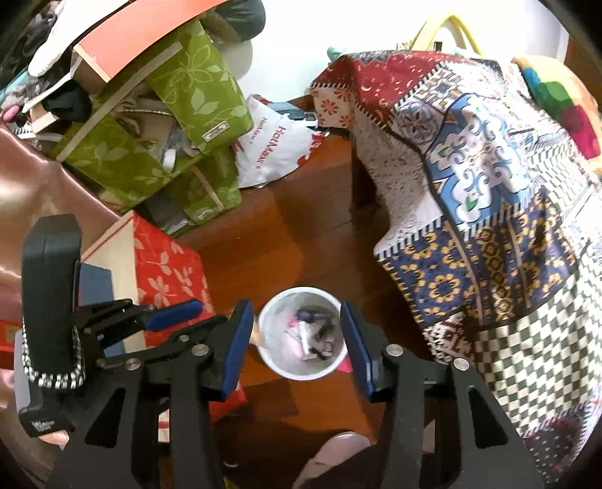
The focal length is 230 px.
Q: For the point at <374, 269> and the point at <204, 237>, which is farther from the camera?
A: For the point at <374, 269> versus the point at <204, 237>, the deeper object is the point at <204, 237>.
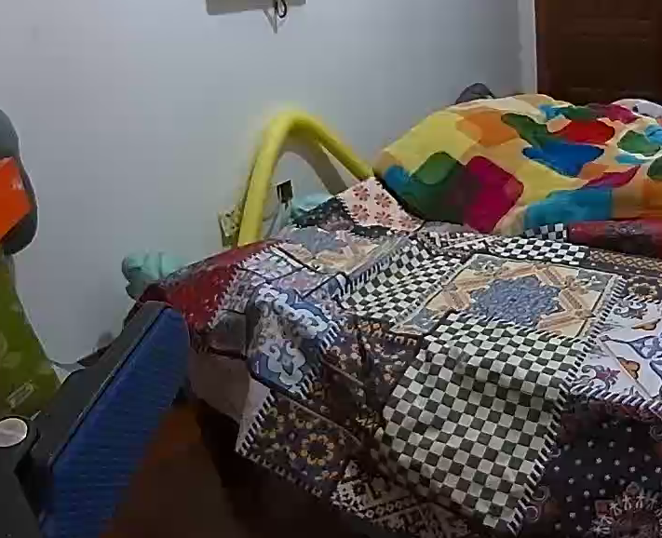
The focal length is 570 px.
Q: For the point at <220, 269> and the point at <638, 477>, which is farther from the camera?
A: For the point at <220, 269> versus the point at <638, 477>, the deeper object is the point at <220, 269>.
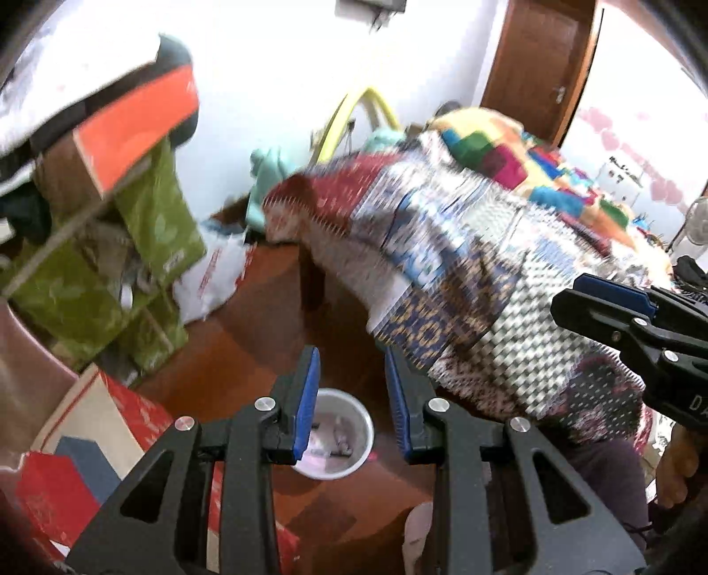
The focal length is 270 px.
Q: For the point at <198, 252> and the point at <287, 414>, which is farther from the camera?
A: For the point at <198, 252> versus the point at <287, 414>, the deeper object is the point at <198, 252>.
